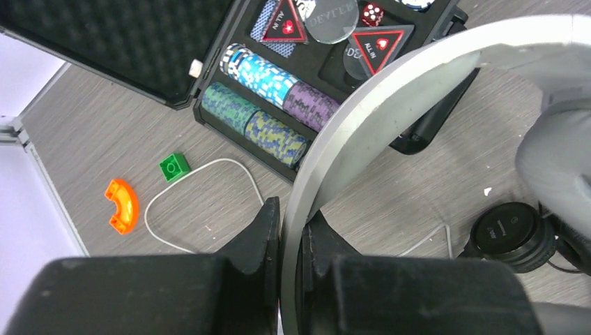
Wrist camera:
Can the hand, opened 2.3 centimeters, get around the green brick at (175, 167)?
No.

